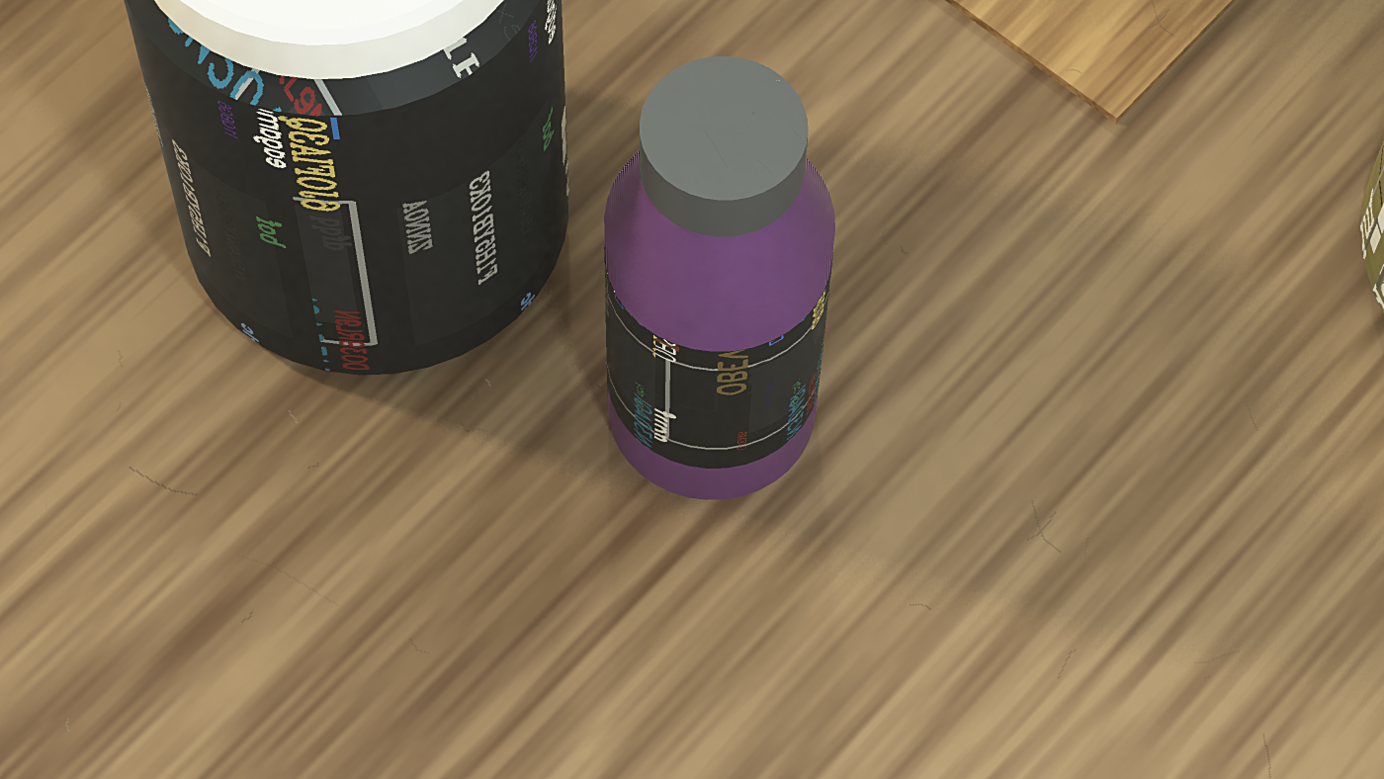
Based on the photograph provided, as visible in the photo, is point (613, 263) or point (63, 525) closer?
point (613, 263)

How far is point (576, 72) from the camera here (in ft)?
2.335

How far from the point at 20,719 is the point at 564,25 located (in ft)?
0.638

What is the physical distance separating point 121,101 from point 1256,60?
9.79 inches

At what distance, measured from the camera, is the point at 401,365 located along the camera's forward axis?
66.8 centimetres

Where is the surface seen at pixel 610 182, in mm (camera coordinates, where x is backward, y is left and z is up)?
(-699, 18, 45)

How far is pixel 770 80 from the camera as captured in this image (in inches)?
22.90

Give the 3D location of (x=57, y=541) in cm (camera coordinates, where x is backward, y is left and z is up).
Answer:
(-65.9, 12.8, -3.1)

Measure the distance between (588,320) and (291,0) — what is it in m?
0.137

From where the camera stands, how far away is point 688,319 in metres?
0.598

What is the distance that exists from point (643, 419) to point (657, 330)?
0.041 metres

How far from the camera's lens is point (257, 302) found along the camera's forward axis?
65.5cm

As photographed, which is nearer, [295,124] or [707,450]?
[295,124]

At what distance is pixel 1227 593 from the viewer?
2.156 feet

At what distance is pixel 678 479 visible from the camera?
65.9 cm

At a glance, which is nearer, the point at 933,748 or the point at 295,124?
the point at 295,124

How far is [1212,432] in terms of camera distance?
0.674m

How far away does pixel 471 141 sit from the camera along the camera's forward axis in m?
0.604

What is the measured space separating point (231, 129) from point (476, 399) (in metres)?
0.104

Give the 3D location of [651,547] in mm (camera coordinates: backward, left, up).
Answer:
(-660, 8, -32)

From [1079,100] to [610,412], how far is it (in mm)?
130
